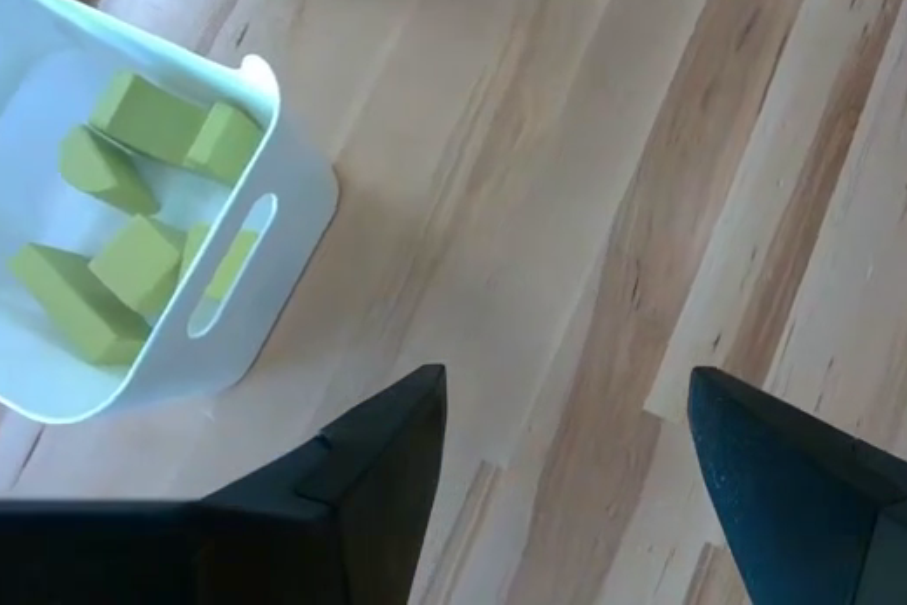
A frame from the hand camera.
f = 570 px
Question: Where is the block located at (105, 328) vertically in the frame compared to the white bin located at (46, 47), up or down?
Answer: down

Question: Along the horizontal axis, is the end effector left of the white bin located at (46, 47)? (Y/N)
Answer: N

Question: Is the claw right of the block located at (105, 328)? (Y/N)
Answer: Y

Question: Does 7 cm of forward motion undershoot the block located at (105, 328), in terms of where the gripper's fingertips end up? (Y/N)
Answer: Y

